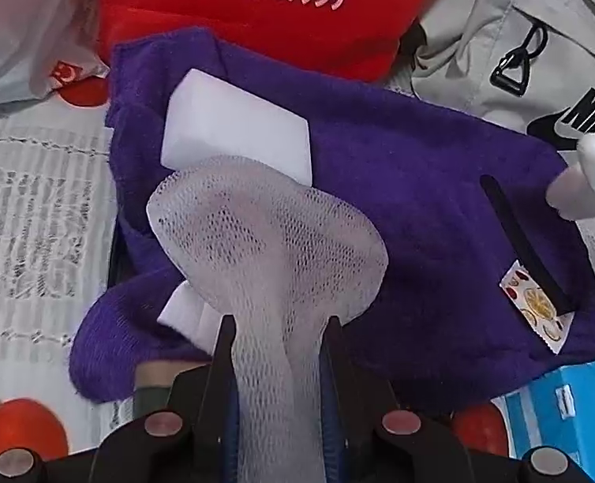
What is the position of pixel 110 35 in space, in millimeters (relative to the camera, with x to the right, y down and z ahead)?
(-128, -140, 293)

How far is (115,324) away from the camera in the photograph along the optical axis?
189mm

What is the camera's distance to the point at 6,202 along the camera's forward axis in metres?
0.237

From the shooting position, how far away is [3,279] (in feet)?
0.710

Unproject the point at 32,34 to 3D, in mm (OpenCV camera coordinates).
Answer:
(-160, -124, 243)

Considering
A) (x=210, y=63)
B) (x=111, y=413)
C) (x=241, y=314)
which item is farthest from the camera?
(x=210, y=63)

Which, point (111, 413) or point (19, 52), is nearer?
point (111, 413)

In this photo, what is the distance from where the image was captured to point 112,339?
18.7 cm

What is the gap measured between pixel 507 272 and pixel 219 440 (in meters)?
0.298

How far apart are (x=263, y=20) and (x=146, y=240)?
0.178 m

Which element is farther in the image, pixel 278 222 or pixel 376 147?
pixel 376 147

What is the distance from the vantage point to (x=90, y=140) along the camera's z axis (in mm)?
278

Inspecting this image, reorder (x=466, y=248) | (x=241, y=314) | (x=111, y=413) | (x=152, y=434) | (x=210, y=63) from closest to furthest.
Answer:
(x=152, y=434) → (x=241, y=314) → (x=111, y=413) → (x=210, y=63) → (x=466, y=248)

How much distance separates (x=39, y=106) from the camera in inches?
10.90

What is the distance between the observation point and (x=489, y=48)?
1.137 ft

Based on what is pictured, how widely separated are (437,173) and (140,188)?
0.747 ft

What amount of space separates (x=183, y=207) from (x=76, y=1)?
0.241 meters

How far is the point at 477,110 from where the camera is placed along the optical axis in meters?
0.372

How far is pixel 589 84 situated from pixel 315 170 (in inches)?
10.23

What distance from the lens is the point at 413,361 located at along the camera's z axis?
256 mm

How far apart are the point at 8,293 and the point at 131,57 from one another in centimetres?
17.0

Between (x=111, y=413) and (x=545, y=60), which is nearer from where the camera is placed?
(x=111, y=413)

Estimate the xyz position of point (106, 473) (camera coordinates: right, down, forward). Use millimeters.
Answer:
(-28, 36, 63)
